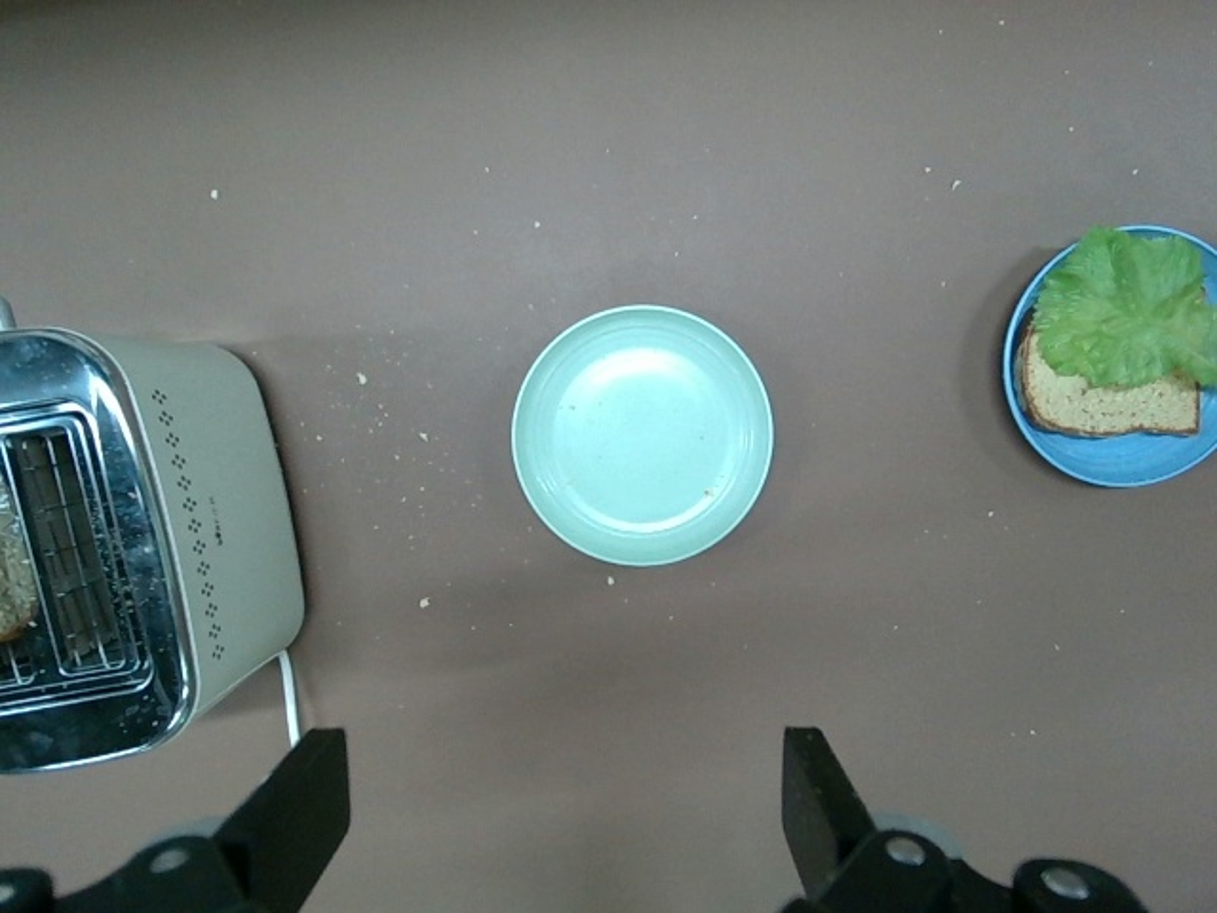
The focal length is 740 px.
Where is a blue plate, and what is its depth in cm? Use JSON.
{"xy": [1126, 461], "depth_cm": 57.8}
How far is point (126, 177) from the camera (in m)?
0.56
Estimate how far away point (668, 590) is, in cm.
59.9
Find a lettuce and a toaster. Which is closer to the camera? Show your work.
Lettuce: at (1126, 318), depth ≈ 54.2 cm
Toaster: at (149, 565), depth ≈ 40.9 cm
Compare the depths: 40.9 < 54.2
Closer: toaster
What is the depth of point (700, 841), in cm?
62.3
